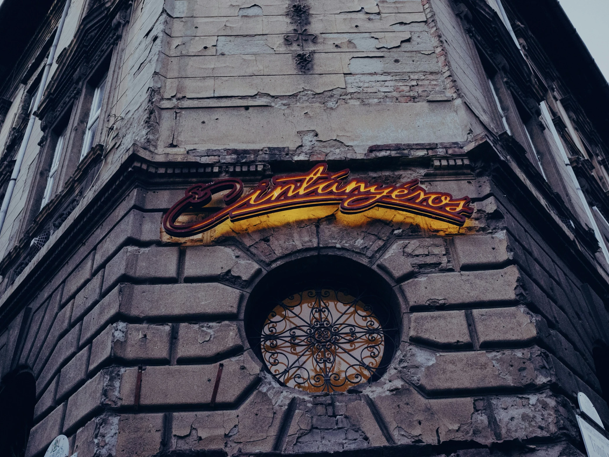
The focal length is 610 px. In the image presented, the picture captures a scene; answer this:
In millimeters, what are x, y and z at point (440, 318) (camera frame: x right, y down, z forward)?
(1282, 847, 5752)

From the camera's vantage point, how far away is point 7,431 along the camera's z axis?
299 inches

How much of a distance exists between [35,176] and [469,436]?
7.83 meters

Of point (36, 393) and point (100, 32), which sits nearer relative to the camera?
point (36, 393)

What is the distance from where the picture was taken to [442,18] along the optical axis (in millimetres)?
9046

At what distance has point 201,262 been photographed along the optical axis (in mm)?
6122

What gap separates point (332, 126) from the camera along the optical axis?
7.43 metres

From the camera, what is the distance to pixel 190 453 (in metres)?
4.94

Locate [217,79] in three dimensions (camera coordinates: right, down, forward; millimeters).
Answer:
(-1127, -1929, 7906)

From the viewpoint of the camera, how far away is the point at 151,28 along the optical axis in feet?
28.2

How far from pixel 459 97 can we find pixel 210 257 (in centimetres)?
382

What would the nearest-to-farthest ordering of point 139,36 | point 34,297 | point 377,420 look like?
1. point 377,420
2. point 34,297
3. point 139,36

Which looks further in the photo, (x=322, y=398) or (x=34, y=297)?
(x=34, y=297)

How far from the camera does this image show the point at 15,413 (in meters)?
7.54

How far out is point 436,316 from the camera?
5.77m

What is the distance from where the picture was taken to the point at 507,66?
10737 millimetres

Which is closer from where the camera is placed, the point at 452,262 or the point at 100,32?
the point at 452,262

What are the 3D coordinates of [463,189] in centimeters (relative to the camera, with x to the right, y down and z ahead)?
(177, -43, 677)

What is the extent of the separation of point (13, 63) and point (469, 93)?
12.2 metres

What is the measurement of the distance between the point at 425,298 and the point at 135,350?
9.03 feet

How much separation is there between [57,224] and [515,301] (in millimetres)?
5791

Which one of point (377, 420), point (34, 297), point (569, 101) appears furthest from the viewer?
point (569, 101)

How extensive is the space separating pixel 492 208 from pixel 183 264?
130 inches
